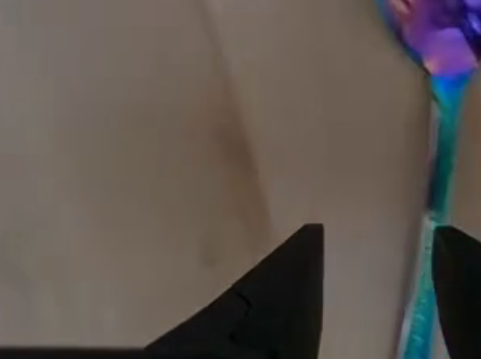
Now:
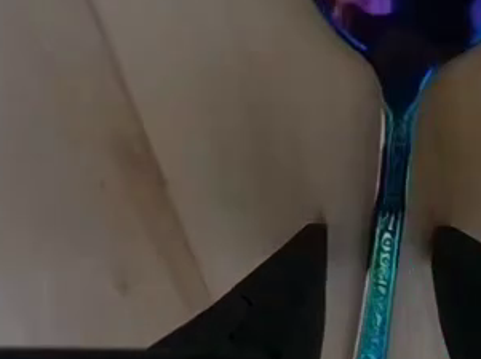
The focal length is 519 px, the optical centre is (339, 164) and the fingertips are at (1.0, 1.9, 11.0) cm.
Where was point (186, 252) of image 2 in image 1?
[269, 235]
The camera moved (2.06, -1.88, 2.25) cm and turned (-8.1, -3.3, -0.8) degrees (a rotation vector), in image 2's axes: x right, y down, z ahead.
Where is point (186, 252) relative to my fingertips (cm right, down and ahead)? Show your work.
Match in image 1: (269, 235)
Lens distortion: small
Without the rotation = (269, 235) rotated by (8.1, 3.3, 0.8) degrees = (299, 160)
Parallax in x = 299 - 186 = 113 px
Pixels from centre = 299 - 339 = -40 px
Depth = (focal length · move right - pixels from centre · move ahead) / parallax = (519 · 2.06 - (-40) · 2.25) / 113 = (1069.14 - (-90)) / 113 = 1159.14 / 113 = 10.3 cm
Right of the camera = (x - centre x) · depth / focal length = (186 - 339) · 10.3 / 519 = -3.0 cm
Down from the camera = (y - centre y) · depth / focal length = (252 - 164) · 10.3 / 519 = 1.7 cm
From the fingertips = (right, down, depth) - fingertips = (-3.0, 1.7, 10.3) - (1.0, 1.9, 11.0) = (-4.0, -0.2, -0.7) cm
If I closed now, would that point be between the fingertips? maybe
